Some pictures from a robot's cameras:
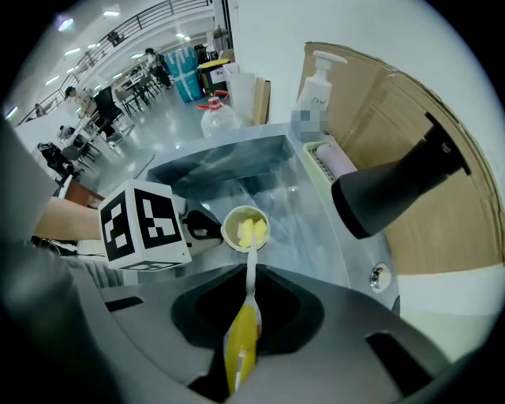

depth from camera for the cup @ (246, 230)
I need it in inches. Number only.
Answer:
9.3
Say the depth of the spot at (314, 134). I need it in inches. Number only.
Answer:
8.2
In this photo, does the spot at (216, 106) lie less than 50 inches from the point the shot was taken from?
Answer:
Yes.
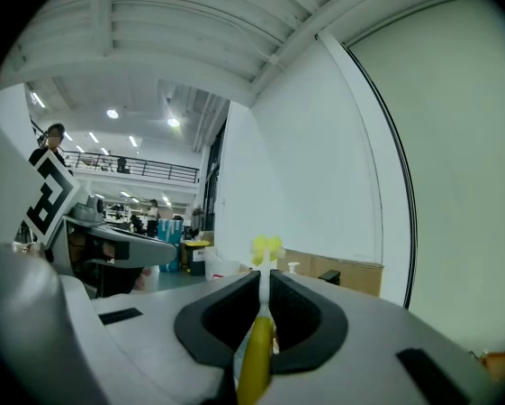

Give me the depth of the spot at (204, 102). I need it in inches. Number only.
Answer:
161.4
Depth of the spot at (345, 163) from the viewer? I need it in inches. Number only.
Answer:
20.9
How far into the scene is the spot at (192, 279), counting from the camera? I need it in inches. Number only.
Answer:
70.6
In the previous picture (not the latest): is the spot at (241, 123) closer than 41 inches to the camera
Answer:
Yes.
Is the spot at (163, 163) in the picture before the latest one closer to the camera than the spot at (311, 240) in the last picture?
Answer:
Yes.
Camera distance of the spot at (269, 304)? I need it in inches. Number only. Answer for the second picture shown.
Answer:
3.8
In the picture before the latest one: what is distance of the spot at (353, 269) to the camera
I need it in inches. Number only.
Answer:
5.3
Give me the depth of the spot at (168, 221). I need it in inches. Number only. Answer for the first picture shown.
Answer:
4.2
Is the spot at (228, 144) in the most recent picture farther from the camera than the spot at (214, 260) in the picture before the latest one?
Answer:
Yes.
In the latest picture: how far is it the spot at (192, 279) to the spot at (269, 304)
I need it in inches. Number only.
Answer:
86.6
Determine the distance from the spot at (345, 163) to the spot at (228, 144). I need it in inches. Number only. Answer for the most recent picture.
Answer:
89.2
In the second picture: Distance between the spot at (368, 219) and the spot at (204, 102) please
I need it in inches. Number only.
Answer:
219.7
